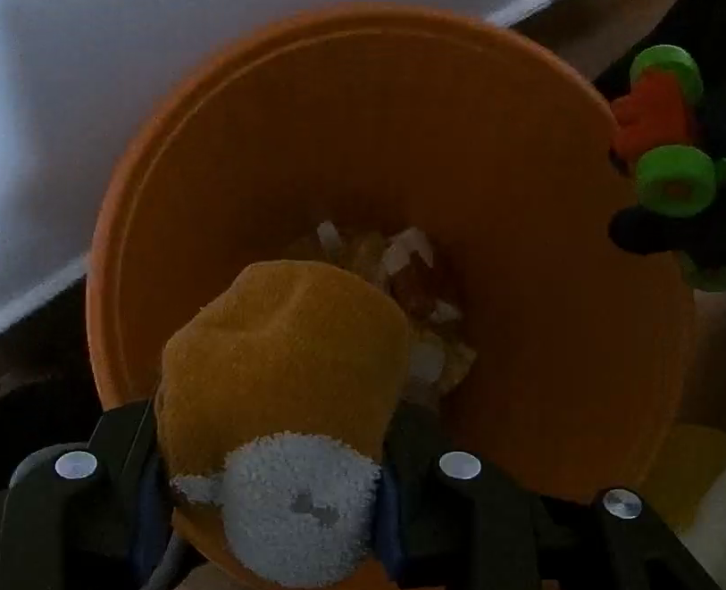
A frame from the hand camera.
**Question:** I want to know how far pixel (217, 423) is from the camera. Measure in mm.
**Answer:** 77 millimetres.

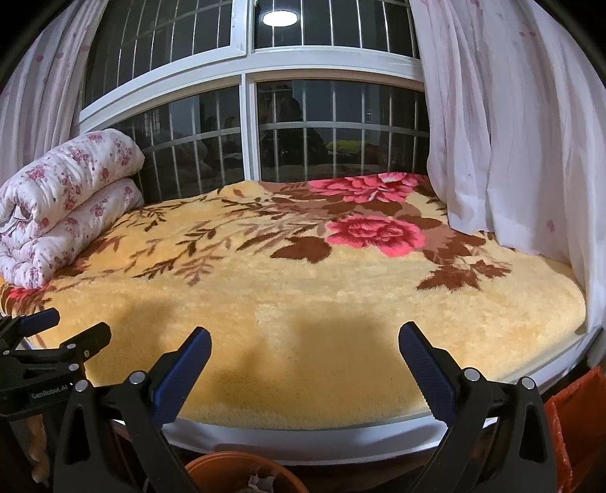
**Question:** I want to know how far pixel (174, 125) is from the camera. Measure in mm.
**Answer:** 722 millimetres.

